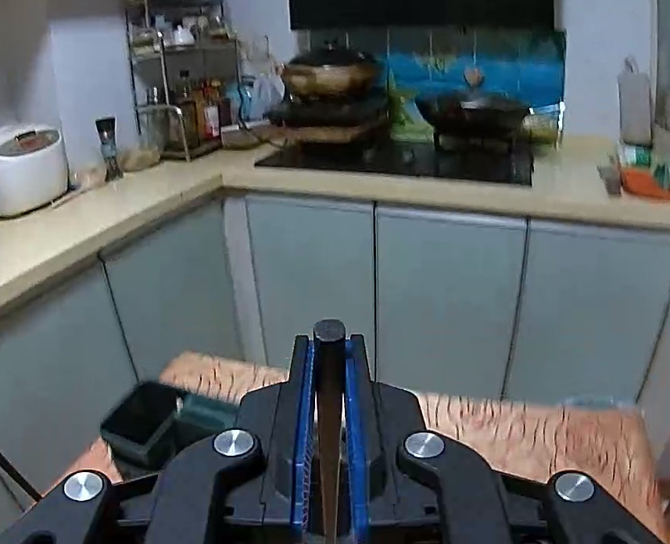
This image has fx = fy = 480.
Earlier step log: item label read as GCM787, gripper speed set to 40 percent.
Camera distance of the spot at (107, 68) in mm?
1257 millimetres

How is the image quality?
Somewhat soft and grainy, with dim indoor lighting.

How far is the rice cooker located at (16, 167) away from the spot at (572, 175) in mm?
1396 millimetres

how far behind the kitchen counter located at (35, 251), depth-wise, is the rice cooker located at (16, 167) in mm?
137 millimetres

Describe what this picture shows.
A black gripper with blue-lined jaws holds a slender brown object above a tan patterned surface with dark green containers, with a kitchen counter, cooktop, pans and pale cabinets behind.

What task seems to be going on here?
The gripper is holding a slender brown object upright in its jaws, perhaps to move it.

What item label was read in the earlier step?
GCM787

